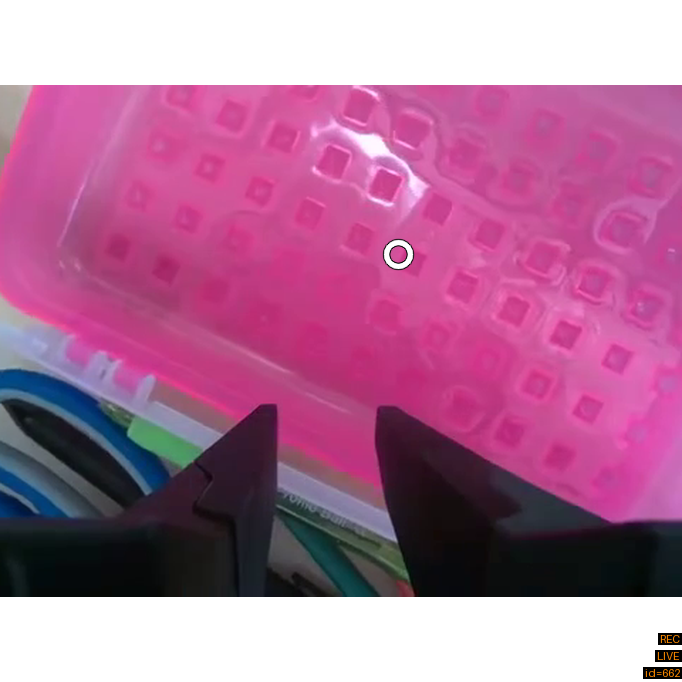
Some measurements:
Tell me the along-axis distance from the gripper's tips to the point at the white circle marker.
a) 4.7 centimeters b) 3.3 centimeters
a
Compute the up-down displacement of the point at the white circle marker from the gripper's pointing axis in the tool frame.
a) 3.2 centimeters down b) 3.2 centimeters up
b
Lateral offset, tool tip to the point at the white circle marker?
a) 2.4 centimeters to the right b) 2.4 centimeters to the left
a
